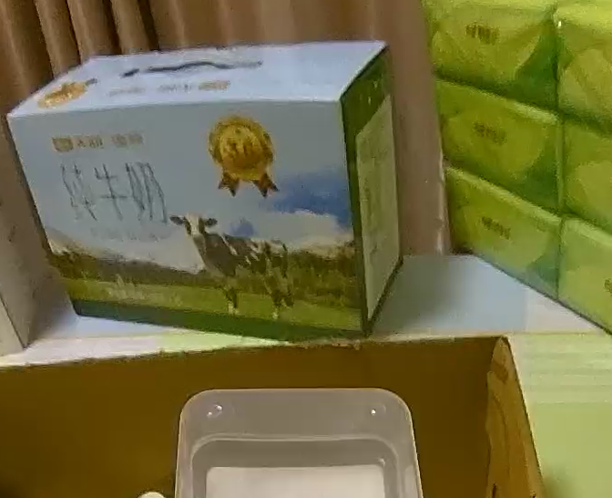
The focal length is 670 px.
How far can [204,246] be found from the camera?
1.664ft

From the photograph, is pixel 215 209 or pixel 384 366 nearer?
pixel 384 366

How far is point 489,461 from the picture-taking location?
0.35 m

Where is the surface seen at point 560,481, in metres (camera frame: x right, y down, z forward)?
(0.159, 0.138, 0.385)

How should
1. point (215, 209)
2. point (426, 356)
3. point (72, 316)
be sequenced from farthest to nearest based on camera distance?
point (72, 316)
point (215, 209)
point (426, 356)

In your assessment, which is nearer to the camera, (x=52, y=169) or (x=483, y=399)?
(x=483, y=399)

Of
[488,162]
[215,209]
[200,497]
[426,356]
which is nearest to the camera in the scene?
[200,497]

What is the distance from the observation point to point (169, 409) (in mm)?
351

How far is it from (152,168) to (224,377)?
0.667ft

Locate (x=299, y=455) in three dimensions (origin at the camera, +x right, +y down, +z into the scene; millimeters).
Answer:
(-2, 46, 149)

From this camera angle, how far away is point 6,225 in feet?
1.84

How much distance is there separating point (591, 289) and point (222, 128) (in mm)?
294

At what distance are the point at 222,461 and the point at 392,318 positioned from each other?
40.2cm

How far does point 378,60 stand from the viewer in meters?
0.47

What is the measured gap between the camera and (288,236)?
47.6 cm

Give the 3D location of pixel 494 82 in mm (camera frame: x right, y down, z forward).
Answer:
(138, -128, 490)

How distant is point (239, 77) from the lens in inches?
18.29

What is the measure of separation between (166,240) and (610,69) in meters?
0.34

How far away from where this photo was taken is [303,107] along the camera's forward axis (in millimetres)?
420

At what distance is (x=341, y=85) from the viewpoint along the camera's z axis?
428 millimetres

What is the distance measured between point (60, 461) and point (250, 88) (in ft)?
0.86

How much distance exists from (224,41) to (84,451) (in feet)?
3.68

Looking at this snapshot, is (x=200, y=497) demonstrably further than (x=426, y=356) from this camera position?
No
